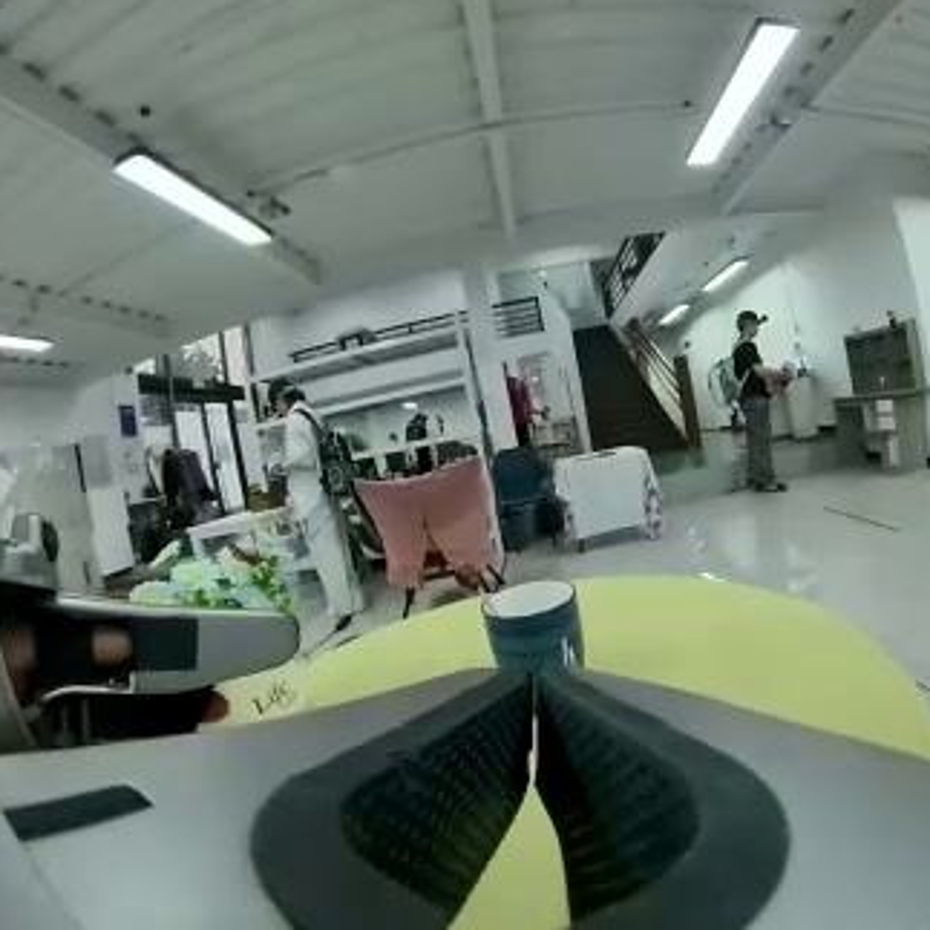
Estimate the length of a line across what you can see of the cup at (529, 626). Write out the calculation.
Real size ≈ 7.4 cm
Edge pixels: (486, 630), (578, 622)
Apparent size = √((578 - 486)² + (630 - 622)²) = 92 px
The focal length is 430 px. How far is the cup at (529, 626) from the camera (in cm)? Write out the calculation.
Distance from the camera = focal length × real size / apparent size = 430 × 7.4 / 92 = 34.6 cm
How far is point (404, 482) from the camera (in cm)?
215.3
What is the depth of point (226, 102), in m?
1.751
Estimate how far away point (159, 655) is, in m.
0.119
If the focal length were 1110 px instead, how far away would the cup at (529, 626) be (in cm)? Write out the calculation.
Distance from the camera = focal length × real size / apparent size = 1110 × 7.4 / 92 = 89.3 cm
